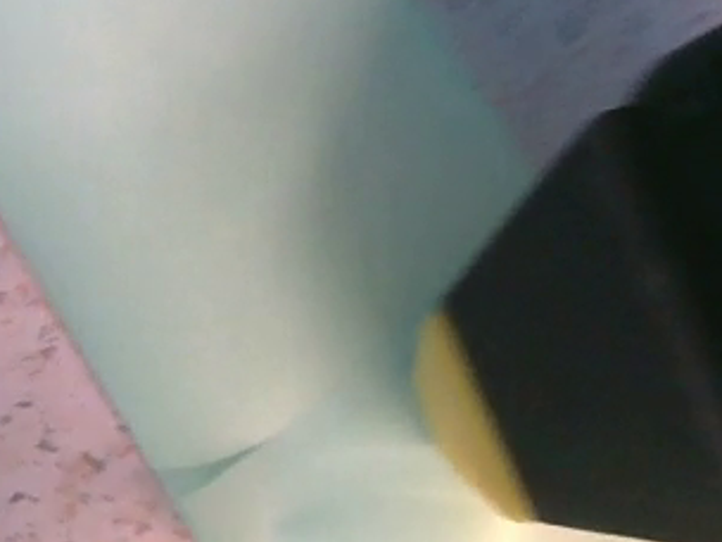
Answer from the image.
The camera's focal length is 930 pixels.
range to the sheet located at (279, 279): 18 cm
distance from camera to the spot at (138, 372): 17 cm
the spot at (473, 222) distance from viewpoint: 19 cm
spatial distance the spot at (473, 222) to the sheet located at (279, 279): 4 cm
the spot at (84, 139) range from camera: 17 cm
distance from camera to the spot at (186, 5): 18 cm
